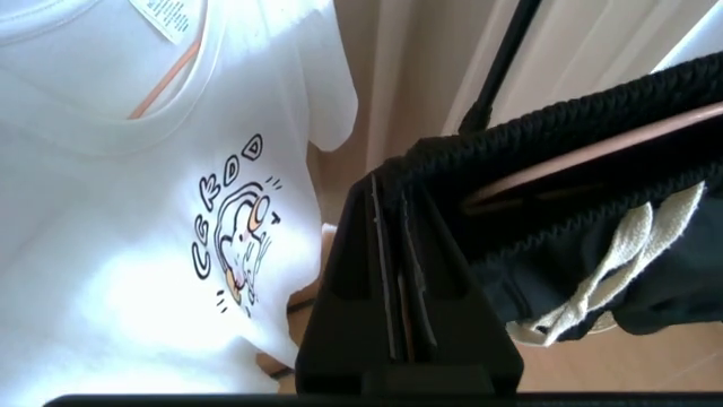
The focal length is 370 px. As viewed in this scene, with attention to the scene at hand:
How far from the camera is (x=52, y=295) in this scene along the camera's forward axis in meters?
0.239

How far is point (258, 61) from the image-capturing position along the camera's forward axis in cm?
36.9

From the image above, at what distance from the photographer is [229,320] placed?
1.403 feet

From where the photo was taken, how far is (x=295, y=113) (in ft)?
1.555

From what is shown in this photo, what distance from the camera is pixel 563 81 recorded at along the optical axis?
911 mm

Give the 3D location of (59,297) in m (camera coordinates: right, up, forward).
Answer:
(-0.199, -0.064, 0.244)

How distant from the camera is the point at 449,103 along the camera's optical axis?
86.6 centimetres

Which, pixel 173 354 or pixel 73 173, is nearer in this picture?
pixel 73 173

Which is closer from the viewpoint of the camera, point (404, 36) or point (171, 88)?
point (171, 88)

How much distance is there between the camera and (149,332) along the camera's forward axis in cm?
32.6

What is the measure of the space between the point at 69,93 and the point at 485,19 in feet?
2.245

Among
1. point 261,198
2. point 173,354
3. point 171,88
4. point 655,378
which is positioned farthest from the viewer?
point 655,378

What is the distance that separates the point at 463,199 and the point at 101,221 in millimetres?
251

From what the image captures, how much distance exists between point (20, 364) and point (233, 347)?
26.8cm

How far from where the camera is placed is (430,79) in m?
0.807

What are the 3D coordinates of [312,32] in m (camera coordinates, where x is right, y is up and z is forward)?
(-0.053, 0.193, 0.419)

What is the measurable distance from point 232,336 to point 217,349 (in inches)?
0.93

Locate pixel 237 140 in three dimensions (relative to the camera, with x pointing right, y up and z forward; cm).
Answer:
(-12.7, 6.5, 38.7)

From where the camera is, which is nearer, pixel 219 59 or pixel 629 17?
pixel 219 59

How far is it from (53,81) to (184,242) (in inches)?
6.65

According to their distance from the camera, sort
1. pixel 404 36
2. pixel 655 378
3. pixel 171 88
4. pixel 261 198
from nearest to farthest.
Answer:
pixel 171 88 < pixel 261 198 < pixel 404 36 < pixel 655 378

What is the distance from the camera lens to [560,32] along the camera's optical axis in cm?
76.5

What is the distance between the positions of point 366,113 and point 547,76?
45.2cm
